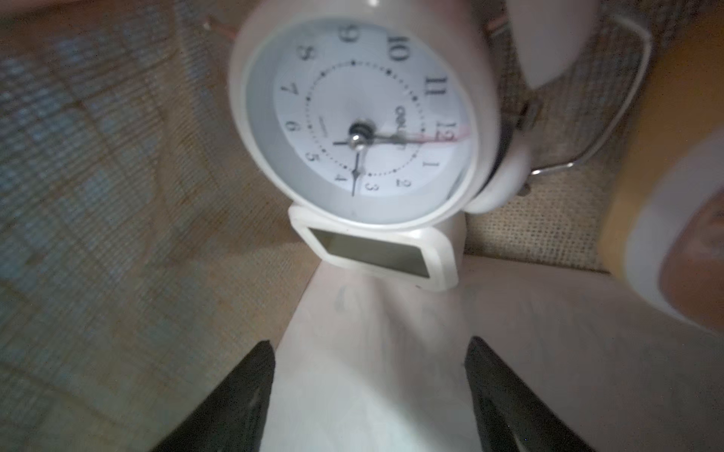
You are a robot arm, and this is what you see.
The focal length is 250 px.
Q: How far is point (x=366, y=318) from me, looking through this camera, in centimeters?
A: I'd say 15.1cm.
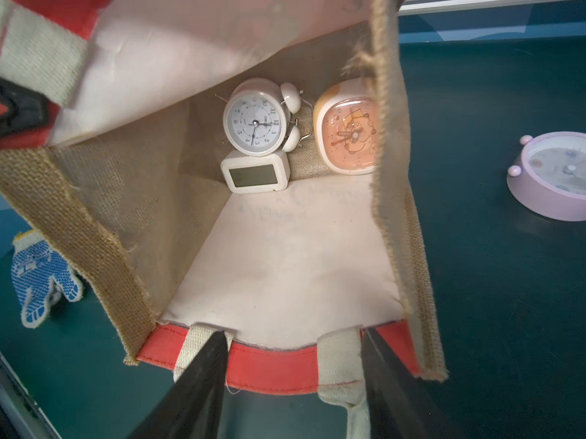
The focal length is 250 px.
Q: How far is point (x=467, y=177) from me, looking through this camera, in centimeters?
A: I'd say 31.4cm.
